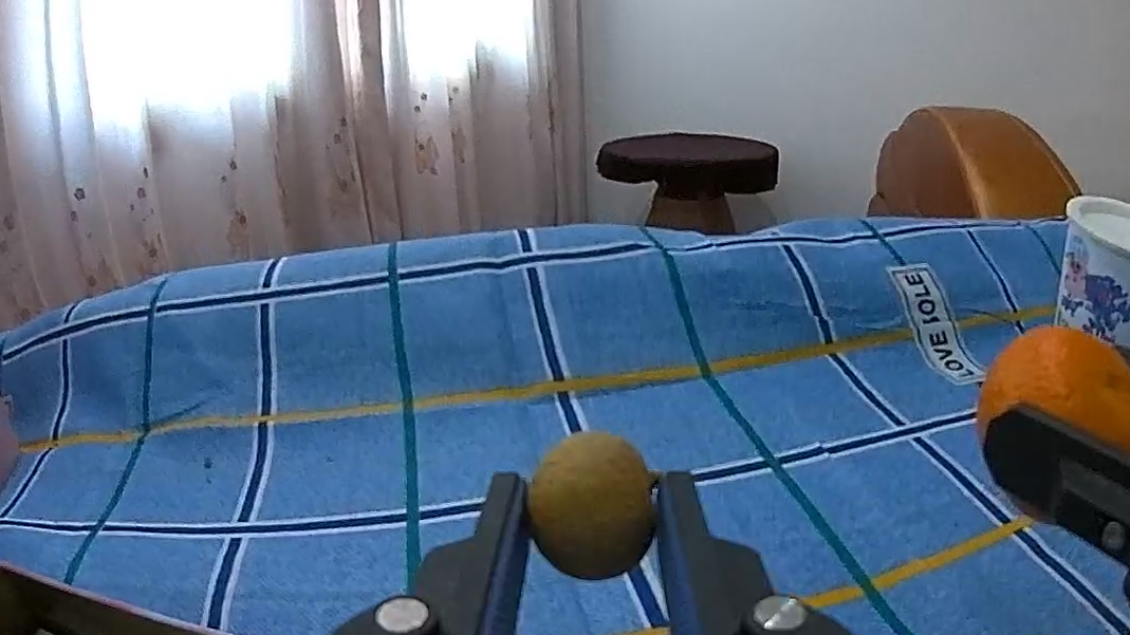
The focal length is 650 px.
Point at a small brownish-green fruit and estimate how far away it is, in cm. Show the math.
Pixel: (591, 506)
Opposite edges: (592, 432), (592, 580)
Span in the image = 580 − 432 = 148 px
Real span ≈ 2.7 cm
Depth = focal length × real span ÷ span in the image = 650 × 2.7 ÷ 148 = 11.9 cm
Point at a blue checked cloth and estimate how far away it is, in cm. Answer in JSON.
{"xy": [355, 348], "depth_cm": 33.0}
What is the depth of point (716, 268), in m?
0.361
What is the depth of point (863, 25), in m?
2.057
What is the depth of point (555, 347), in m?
0.339
